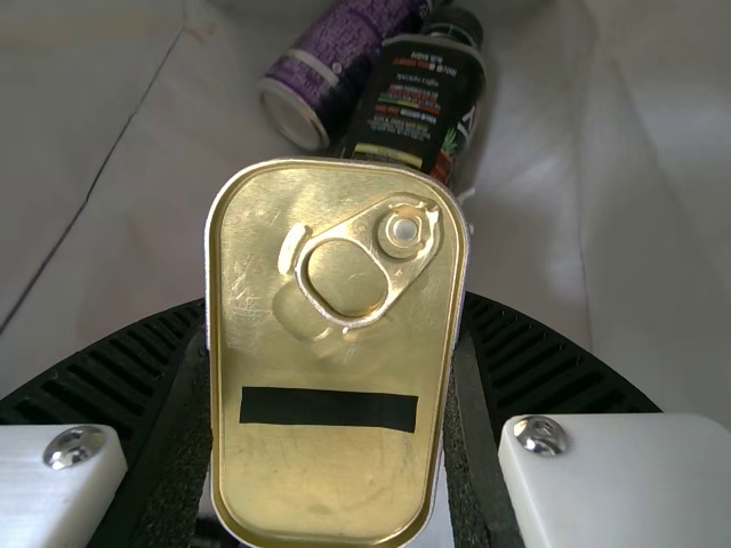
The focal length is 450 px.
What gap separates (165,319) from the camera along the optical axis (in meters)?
0.102

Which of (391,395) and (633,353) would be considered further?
(633,353)

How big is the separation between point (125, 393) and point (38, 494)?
0.024m

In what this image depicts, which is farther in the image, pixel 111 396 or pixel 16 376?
pixel 16 376

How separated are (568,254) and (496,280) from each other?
46 millimetres

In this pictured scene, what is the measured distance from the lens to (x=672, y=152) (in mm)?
279

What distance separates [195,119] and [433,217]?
0.899ft

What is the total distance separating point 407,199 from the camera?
0.304ft

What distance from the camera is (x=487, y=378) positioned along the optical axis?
8.5cm

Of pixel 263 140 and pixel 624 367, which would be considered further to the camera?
pixel 263 140

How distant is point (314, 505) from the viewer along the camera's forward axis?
4.00 inches

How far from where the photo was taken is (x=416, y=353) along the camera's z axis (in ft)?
0.321

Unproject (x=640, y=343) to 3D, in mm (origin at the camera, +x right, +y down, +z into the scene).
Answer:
(149, 38, 242)

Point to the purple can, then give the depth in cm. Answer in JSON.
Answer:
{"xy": [337, 63], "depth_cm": 25.9}

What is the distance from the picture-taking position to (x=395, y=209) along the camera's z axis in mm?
93

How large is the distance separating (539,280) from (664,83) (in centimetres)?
16.8

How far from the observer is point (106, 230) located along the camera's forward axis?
0.291 m

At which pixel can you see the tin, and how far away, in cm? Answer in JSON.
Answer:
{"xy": [331, 468], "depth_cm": 10.1}

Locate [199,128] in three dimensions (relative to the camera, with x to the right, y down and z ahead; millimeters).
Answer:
(-116, -100, 309)
